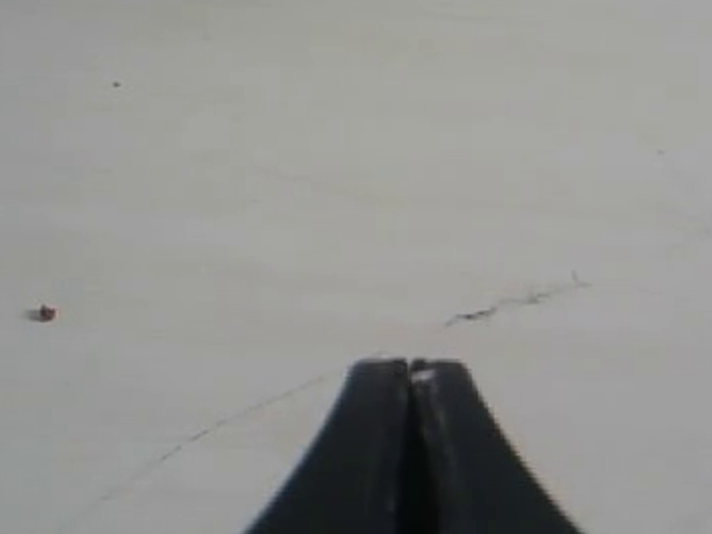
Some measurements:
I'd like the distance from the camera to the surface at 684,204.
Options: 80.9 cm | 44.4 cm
44.4 cm
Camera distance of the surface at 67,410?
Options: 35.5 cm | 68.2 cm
35.5 cm
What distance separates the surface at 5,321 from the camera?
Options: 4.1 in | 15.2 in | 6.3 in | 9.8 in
15.2 in
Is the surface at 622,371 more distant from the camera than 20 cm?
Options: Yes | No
Yes
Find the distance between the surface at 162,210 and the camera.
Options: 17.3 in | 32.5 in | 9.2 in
17.3 in
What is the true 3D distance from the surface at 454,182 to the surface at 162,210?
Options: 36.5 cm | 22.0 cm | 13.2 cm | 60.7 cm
13.2 cm
